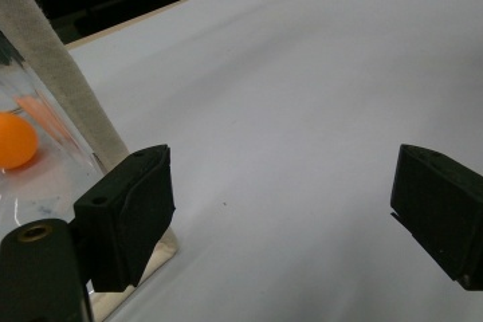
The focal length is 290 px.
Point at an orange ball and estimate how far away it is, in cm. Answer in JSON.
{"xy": [7, 133], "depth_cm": 19.9}
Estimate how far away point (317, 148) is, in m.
0.20
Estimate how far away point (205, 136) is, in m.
0.22
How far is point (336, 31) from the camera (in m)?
0.34
